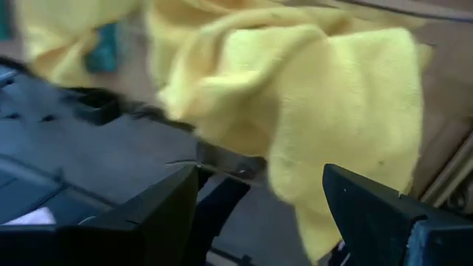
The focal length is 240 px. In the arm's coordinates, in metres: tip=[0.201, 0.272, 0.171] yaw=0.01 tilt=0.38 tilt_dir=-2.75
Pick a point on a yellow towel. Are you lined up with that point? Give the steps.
Yellow towel: at (324, 96)
Going straight down, the gripper lands at: (286, 123)
Gap right in the image ≈ 0.020 m
Gap up in the image ≈ 0.016 m
Image right, in the arm's axes = (cos(yaw), sin(yaw)) = (cos(0.01), sin(0.01)) = (1.000, 0.010)
Image up, in the arm's axes = (-sin(yaw), cos(yaw)) = (-0.010, 1.000)
Move = gap right * image right + gap up * image up = 0.020 * (1.000, 0.010) + 0.016 * (-0.010, 1.000) = (0.020, 0.016) m
New position = tip + move = (0.201, 0.272) + (0.020, 0.016) = (0.221, 0.288) m
Length of the move = sqrt(0.020^2 + 0.016^2) = 0.026 m
Lined up (within 0.02 m)? 0.026 >= 0.02, so no
